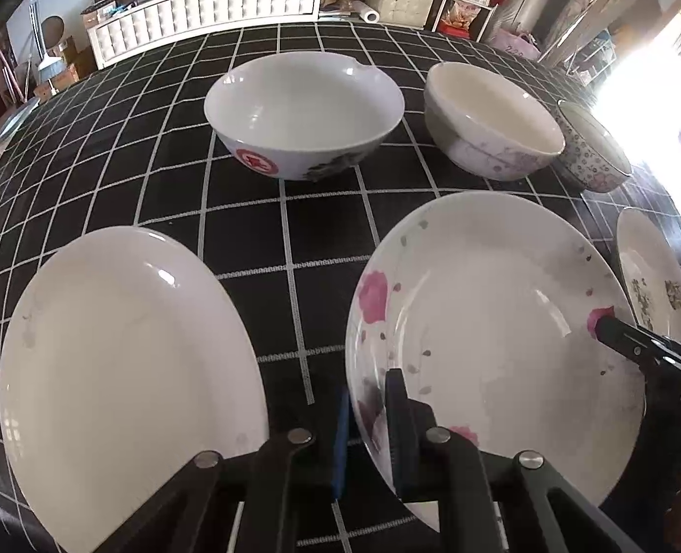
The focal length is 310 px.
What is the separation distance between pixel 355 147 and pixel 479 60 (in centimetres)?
39.1

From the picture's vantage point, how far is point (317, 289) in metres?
0.159

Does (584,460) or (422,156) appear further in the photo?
(422,156)

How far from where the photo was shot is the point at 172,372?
0.126 metres

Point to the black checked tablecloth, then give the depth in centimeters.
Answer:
(284, 242), 16.9 centimeters

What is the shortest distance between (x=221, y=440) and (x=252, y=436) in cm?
2.1

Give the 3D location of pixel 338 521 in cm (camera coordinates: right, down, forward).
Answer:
(-0.4, 11.4, 10.8)

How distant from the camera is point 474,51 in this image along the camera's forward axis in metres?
0.354

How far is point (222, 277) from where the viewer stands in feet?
0.514

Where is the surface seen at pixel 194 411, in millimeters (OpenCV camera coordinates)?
(-69, 61, 119)

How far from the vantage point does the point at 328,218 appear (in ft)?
0.587

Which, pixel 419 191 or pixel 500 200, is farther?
pixel 419 191

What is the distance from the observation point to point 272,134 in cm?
18.0

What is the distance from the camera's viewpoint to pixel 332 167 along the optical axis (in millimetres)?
150

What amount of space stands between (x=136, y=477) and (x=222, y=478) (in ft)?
0.317

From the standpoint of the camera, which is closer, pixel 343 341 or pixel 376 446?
pixel 376 446

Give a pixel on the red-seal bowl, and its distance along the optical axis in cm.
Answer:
[303,114], 18.8 cm

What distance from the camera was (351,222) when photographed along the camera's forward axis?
17.9cm

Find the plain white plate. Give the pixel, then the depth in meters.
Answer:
(125, 376), 0.122 meters

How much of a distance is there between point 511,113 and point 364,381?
244 mm
